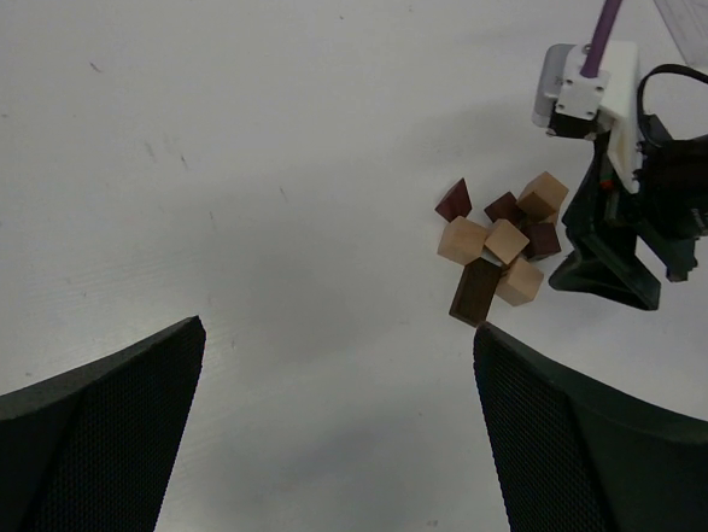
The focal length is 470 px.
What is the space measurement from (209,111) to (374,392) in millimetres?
280

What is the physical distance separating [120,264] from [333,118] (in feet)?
0.746

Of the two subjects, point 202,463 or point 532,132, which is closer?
point 202,463

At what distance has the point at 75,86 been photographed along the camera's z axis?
38.9cm

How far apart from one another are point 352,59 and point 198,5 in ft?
0.499

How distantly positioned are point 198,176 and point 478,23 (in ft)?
1.179

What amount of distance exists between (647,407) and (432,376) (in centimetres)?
32.6

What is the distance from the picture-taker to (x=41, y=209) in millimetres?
356

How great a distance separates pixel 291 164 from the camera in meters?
0.420

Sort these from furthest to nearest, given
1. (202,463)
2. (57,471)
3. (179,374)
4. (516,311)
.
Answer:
(516,311) > (202,463) > (179,374) > (57,471)

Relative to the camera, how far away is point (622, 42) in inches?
9.36

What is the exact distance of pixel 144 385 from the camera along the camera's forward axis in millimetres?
109

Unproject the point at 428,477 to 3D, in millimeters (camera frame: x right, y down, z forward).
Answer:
(61, 171, 377)

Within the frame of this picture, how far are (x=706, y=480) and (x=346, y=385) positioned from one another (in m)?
0.341

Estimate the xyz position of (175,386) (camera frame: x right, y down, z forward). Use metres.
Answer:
(-0.048, 0.033, 0.127)

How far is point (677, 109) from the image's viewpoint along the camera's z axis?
1.895ft

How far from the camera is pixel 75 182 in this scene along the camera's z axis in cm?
36.8

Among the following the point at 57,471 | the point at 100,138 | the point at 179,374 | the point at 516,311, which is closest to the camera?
the point at 57,471

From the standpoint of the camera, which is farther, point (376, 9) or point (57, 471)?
point (376, 9)

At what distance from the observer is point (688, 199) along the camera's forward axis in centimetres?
25.4

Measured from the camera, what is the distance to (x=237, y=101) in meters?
0.424

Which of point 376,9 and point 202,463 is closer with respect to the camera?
point 202,463

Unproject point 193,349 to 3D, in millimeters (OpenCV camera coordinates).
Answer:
(-48, 25, 142)
